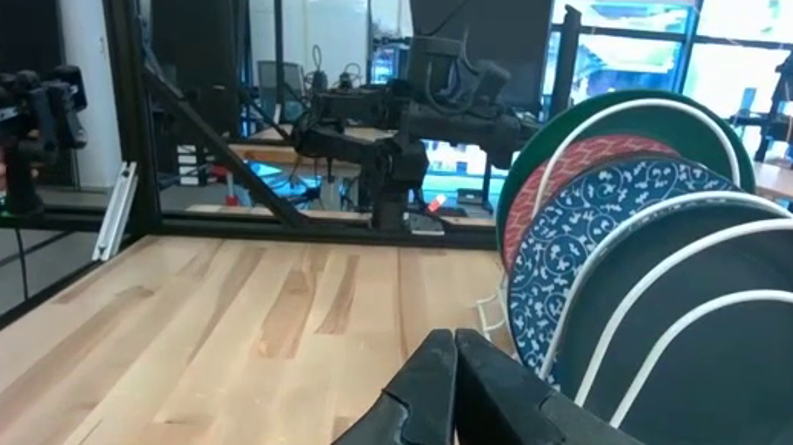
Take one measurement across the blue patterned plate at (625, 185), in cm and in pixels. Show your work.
Actual size ~ 17.1 cm
Edge pixels: (510, 314), (682, 159)
Size in pixels = sqrt((682 - 510)**2 + (314 - 159)**2) = 232 px
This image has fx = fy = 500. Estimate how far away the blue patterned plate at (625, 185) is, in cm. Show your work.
Depth = focal length * actual size / size in pixels = 500 * 17.1 / 232 = 36.9 cm
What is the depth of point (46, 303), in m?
0.512
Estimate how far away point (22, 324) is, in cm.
46.8
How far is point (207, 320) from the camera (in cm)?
50.0
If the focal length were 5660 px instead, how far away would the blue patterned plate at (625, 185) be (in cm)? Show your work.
Depth = focal length * actual size / size in pixels = 5660 * 17.1 / 232 = 417.2 cm
